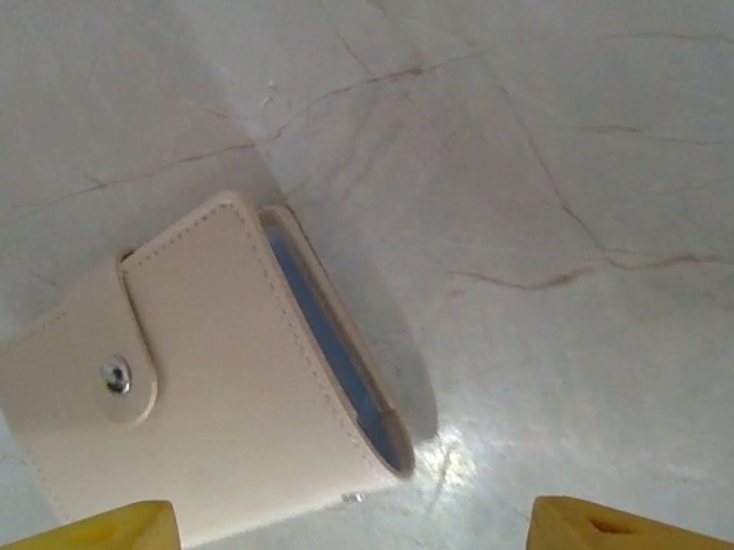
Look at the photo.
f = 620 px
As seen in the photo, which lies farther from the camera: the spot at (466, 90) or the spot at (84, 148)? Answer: the spot at (84, 148)
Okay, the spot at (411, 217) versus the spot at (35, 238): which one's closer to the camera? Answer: the spot at (411, 217)
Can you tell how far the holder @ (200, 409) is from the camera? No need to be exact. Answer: 15 centimeters
